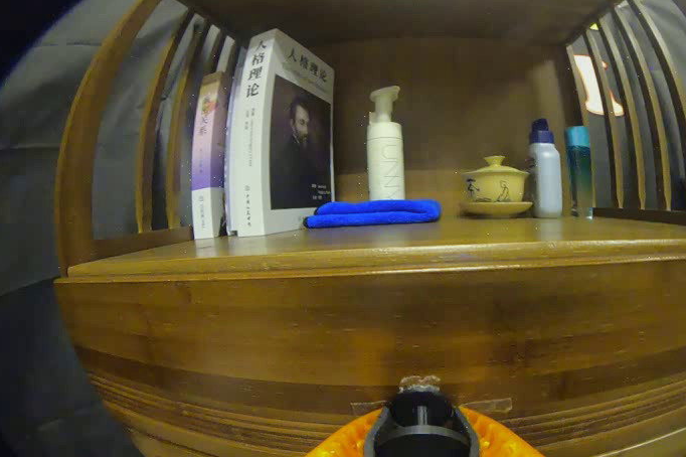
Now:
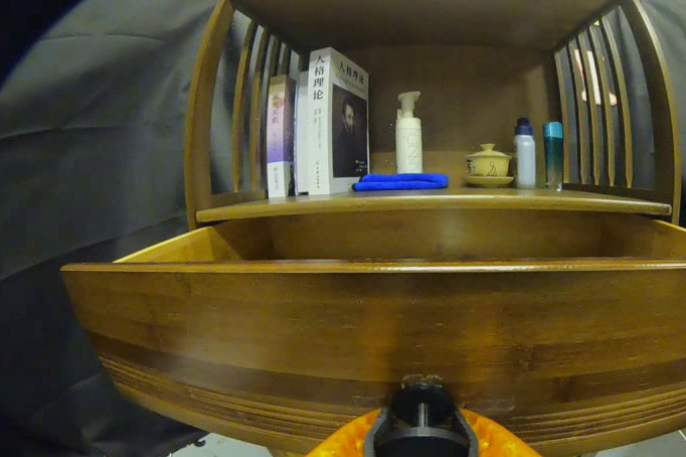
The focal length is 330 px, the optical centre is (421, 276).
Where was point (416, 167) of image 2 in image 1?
[396, 192]
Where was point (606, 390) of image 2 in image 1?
moved
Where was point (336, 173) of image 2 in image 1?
[276, 203]
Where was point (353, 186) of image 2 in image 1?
[305, 222]
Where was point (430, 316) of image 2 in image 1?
moved
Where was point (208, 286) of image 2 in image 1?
moved
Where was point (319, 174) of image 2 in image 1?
[250, 205]
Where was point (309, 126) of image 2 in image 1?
[240, 135]
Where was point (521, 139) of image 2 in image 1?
[540, 148]
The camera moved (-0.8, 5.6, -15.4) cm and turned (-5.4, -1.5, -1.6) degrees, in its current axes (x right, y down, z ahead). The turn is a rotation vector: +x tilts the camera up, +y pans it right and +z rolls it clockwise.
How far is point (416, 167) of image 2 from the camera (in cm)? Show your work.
In image 1: (396, 192)
Lens distortion: too large to triangulate
Depth by eye ~ 50.6 cm
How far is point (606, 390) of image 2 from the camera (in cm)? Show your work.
In image 1: it moved, so can't triangulate
Depth by eye ~ 14.3 cm
